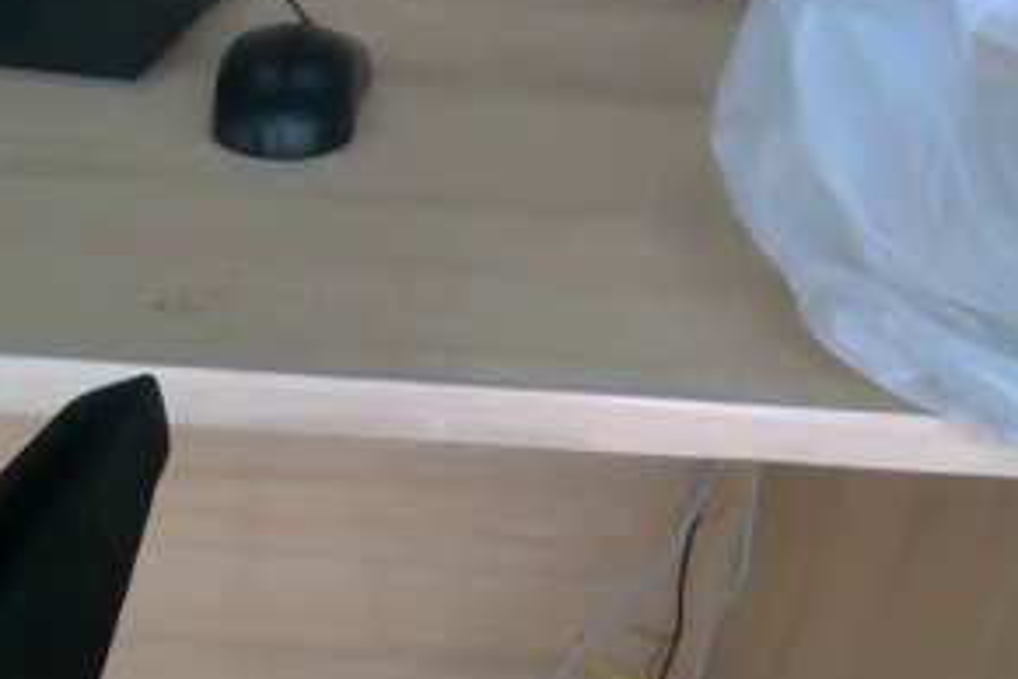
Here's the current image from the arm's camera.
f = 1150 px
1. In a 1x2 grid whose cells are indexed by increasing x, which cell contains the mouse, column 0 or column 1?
Column 0
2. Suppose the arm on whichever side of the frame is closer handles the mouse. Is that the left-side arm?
Yes
